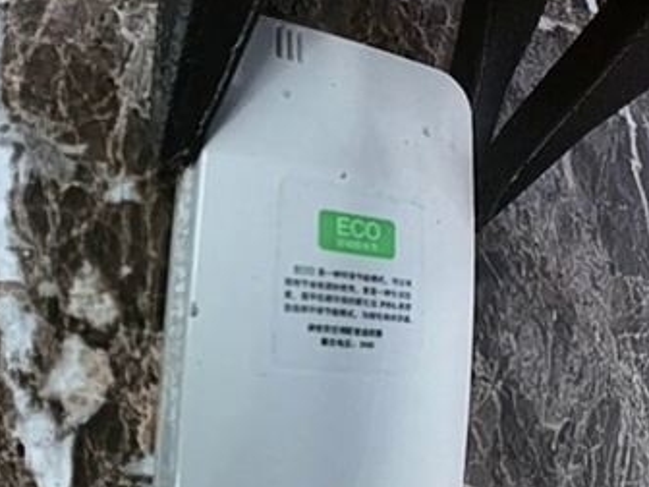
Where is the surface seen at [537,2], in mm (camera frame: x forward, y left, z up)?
(136, -48, 53)

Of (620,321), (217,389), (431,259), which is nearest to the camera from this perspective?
(217,389)

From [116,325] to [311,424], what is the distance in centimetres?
3.7

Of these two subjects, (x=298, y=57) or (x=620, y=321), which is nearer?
(x=298, y=57)

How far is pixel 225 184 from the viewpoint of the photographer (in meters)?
0.10

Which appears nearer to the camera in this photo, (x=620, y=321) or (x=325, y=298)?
(x=325, y=298)

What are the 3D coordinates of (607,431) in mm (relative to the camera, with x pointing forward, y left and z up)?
(157, -75, -46)

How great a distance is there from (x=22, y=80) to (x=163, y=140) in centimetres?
3.2

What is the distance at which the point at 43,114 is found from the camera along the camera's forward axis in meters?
0.11

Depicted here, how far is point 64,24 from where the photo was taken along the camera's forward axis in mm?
113

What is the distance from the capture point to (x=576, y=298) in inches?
6.24

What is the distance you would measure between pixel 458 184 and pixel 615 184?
0.08 m

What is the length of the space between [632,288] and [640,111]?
0.188ft

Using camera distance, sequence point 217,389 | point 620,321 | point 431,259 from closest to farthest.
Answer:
point 217,389 < point 431,259 < point 620,321

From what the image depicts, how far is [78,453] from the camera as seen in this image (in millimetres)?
99

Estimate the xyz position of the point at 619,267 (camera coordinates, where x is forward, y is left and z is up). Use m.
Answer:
(0.169, -0.080, -0.005)

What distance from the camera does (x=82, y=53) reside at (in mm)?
113

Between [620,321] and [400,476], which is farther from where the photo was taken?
[620,321]

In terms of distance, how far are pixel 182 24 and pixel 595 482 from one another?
0.14 m

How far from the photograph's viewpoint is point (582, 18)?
18.6 cm

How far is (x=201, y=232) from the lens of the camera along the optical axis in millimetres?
98

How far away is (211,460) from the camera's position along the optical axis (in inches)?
3.62

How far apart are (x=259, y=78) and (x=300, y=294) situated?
3.6cm
